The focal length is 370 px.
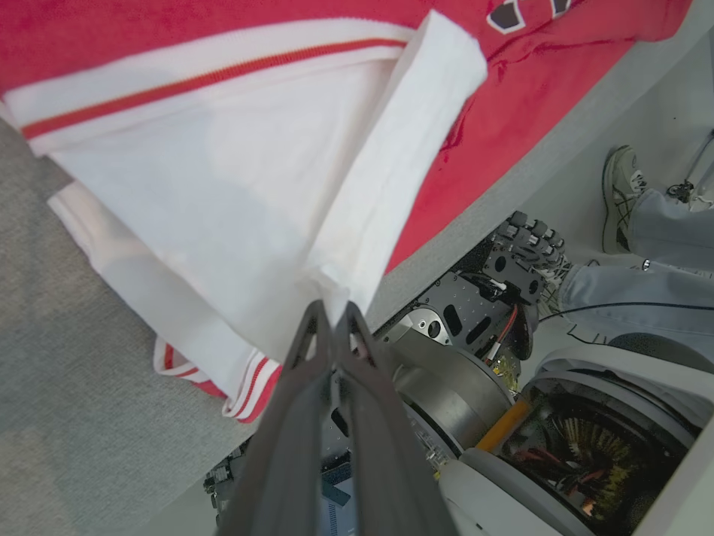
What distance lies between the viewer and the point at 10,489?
0.131m

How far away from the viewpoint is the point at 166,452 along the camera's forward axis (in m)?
0.172

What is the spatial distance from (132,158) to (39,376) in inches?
3.59

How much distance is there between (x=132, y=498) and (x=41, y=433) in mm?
59

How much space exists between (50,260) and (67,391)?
5.4cm

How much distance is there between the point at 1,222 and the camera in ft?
0.375

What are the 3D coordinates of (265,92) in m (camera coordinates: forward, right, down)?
(0.133, -0.033, -0.063)

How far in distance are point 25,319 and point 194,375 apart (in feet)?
0.220

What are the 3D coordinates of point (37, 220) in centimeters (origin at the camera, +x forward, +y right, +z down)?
(12.0, -11.0, -1.7)

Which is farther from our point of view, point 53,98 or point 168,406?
point 168,406

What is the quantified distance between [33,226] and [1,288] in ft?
0.079

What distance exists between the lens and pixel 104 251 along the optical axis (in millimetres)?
130

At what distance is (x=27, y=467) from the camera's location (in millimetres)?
133

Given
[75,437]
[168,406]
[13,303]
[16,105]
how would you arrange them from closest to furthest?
[16,105] < [13,303] < [75,437] < [168,406]

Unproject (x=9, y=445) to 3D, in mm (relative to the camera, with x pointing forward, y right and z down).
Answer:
(128, -133, 68)

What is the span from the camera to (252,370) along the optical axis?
0.563 feet

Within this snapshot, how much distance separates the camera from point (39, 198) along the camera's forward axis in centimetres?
11.9

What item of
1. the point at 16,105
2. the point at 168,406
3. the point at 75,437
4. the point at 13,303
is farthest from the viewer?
the point at 168,406

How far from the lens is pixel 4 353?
12.1cm

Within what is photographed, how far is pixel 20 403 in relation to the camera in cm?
12.8

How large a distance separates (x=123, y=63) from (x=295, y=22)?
60mm

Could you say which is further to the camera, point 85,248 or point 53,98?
point 85,248
